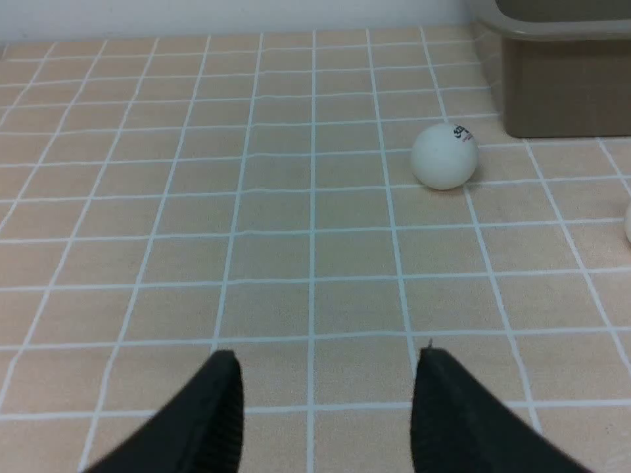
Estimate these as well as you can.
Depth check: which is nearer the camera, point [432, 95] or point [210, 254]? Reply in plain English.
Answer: Point [210, 254], it seems.
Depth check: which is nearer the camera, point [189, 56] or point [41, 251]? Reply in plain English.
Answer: Point [41, 251], it seems.
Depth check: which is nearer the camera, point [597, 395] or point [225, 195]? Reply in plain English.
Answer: Point [597, 395], it seems.
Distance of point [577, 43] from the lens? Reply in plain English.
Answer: The camera is 34.3cm from point [577, 43].
